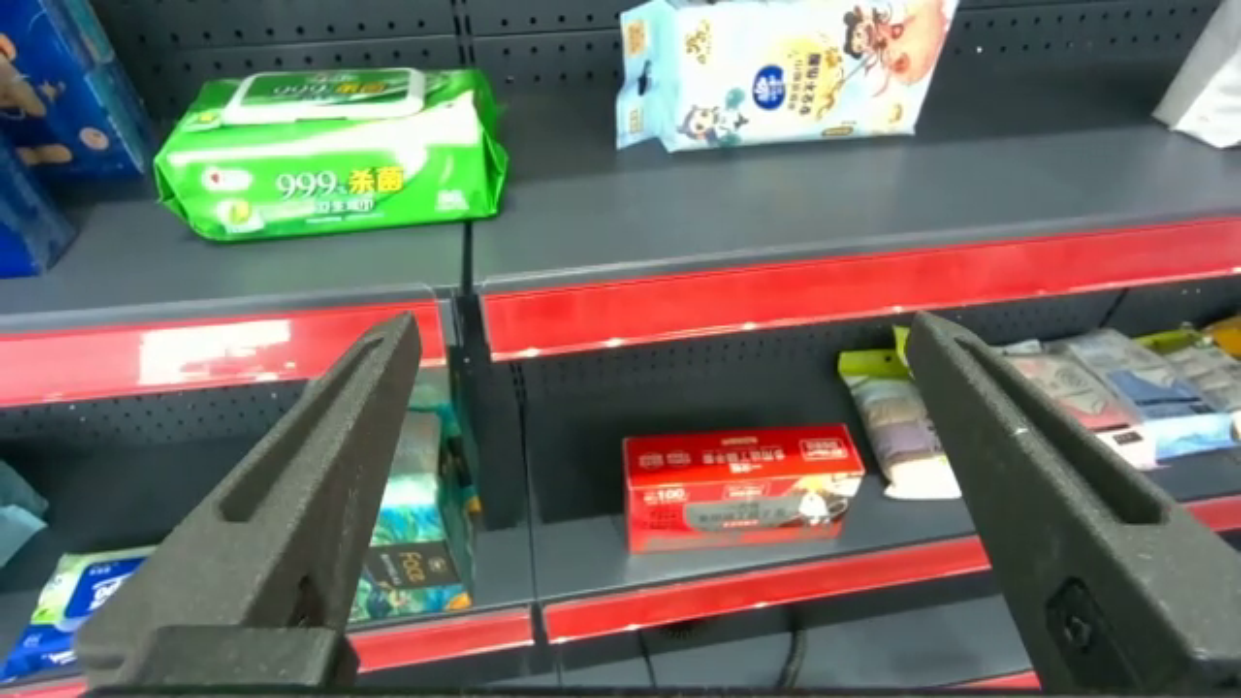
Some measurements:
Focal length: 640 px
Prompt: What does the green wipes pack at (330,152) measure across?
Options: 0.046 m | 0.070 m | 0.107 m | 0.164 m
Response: 0.107 m

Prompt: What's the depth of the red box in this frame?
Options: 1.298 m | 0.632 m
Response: 0.632 m

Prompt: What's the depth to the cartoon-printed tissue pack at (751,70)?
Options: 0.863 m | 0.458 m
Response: 0.458 m

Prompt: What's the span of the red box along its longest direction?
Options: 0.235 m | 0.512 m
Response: 0.235 m

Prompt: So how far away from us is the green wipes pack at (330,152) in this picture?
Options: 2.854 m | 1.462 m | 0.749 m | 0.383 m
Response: 0.383 m

